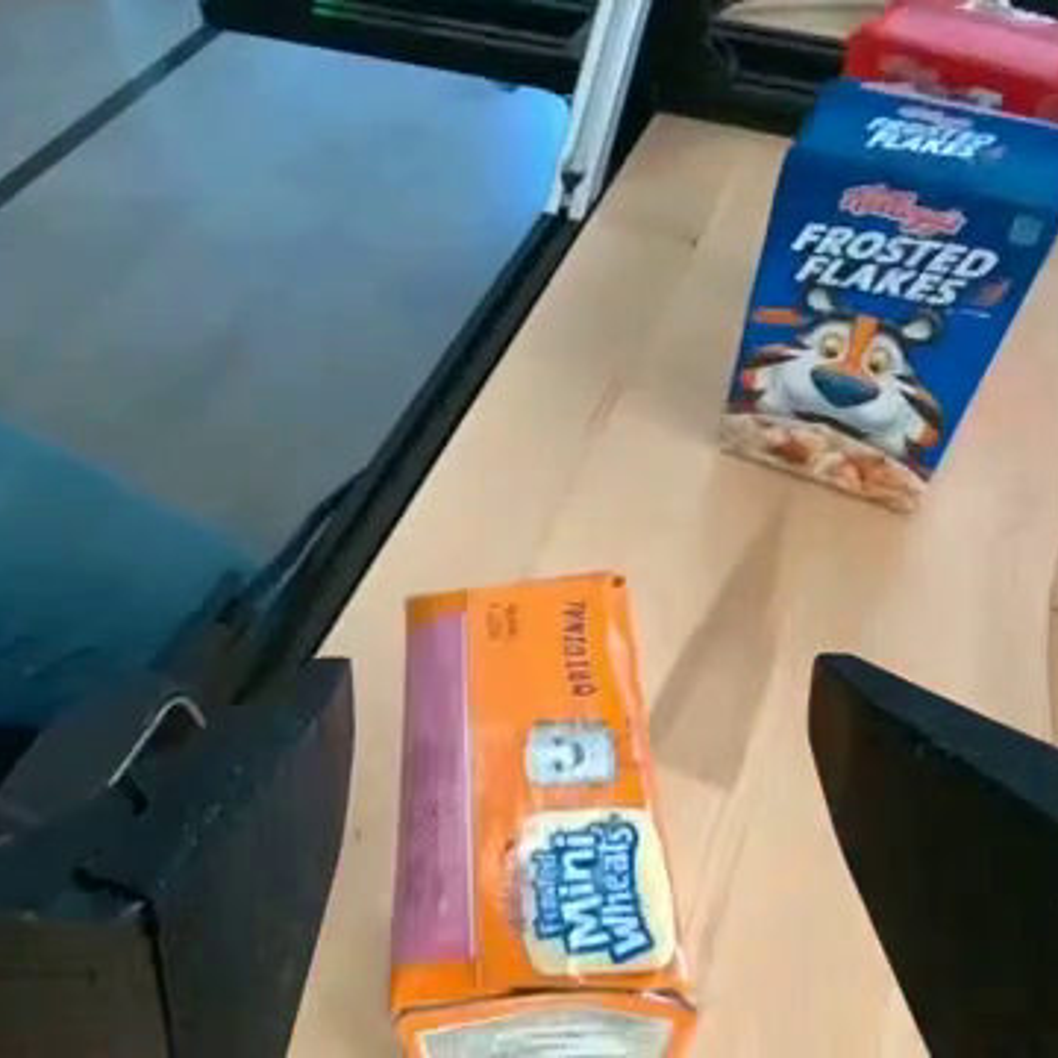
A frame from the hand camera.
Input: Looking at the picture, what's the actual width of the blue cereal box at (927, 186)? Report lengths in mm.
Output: It measures about 72 millimeters.
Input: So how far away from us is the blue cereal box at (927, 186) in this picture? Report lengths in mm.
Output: Approximately 252 millimeters.
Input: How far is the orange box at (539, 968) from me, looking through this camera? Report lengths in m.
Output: The camera is 0.130 meters from the orange box at (539, 968).
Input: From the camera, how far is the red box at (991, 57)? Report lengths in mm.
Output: It's 287 millimeters away.
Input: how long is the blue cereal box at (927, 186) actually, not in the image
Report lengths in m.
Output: It's 0.127 meters long.
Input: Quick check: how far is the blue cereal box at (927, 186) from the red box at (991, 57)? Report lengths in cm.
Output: 7.3 centimeters or so.
